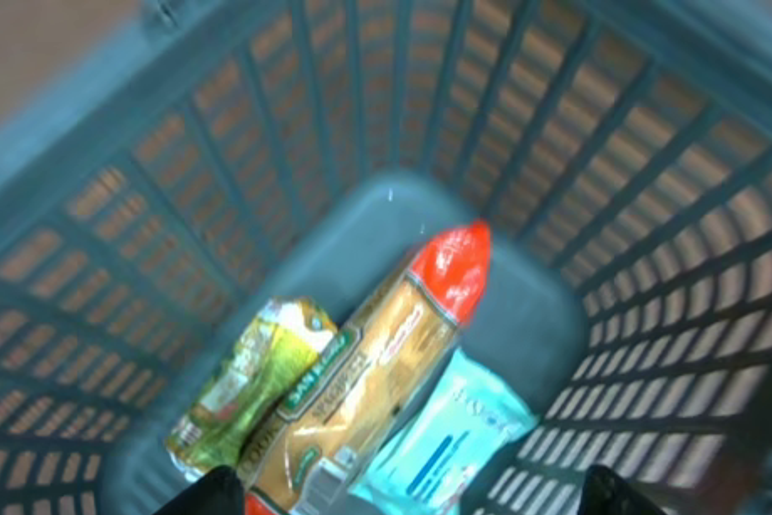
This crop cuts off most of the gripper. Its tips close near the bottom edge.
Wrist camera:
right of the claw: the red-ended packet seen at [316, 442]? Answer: no
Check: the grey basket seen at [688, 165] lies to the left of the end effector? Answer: no
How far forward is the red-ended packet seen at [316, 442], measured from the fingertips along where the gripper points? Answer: 0.211 meters along the approach axis.
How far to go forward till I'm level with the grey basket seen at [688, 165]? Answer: 0.219 meters ahead.
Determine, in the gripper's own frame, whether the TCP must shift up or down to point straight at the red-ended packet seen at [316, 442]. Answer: You'd move down.
